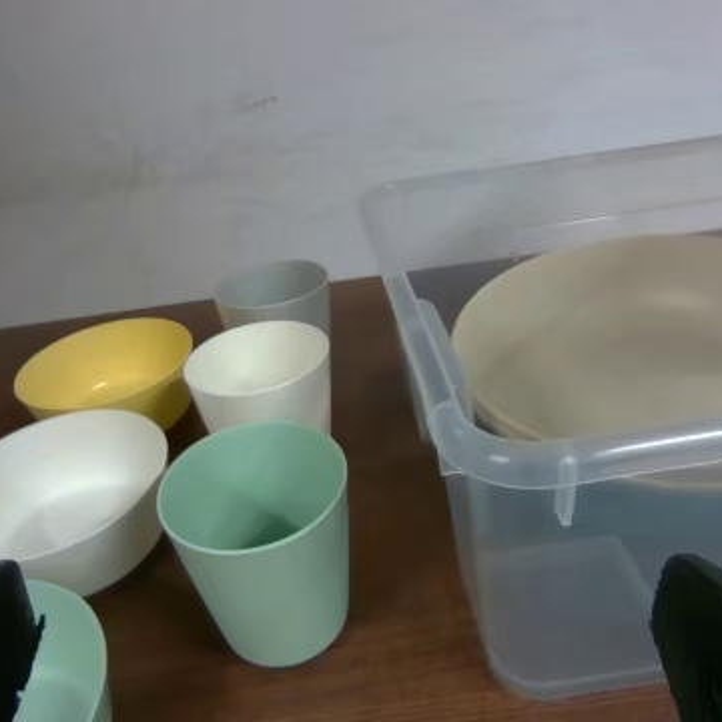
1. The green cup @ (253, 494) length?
Around 0.098 m long.
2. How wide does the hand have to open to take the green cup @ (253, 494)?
Around 0.063 m, I'd say.
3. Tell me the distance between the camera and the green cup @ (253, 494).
It's about 0.295 m away.
